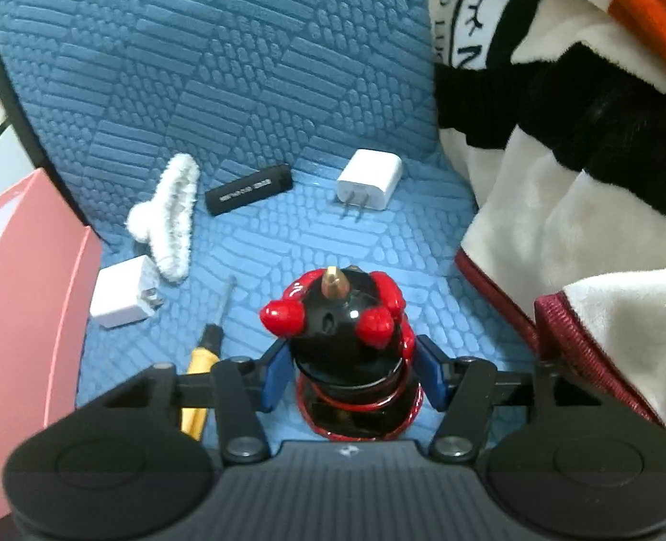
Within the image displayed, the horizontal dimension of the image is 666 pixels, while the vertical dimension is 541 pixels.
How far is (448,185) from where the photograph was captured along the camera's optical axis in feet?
0.90

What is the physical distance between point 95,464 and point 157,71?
28.5 centimetres

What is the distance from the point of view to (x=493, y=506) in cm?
3.9

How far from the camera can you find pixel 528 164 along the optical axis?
0.15 meters

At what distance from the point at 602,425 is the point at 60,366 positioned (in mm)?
350

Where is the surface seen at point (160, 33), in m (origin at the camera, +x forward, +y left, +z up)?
(0.202, 0.137, 0.182)

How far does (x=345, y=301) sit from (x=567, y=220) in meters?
0.11

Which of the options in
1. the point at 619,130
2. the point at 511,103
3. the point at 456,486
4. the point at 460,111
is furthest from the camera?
the point at 460,111

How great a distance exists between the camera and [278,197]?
0.31 metres

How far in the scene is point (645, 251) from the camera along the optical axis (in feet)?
0.31

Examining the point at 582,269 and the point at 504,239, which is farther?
the point at 504,239

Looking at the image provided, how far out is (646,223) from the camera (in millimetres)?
92

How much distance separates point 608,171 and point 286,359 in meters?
0.14

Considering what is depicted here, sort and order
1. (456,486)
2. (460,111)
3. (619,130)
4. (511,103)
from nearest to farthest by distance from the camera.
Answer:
(456,486)
(619,130)
(511,103)
(460,111)

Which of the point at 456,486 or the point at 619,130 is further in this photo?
the point at 619,130

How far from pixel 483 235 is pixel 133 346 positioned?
0.934 ft

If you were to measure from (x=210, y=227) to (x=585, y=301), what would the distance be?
0.962 ft

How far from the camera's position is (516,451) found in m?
0.05

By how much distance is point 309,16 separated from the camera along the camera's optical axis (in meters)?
0.21

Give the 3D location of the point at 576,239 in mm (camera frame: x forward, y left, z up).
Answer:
(128, -108, 13)

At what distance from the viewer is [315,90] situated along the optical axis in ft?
0.86

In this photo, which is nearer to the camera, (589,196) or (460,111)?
(589,196)

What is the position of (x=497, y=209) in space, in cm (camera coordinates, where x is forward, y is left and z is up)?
(18.5, -9.5, 3.5)
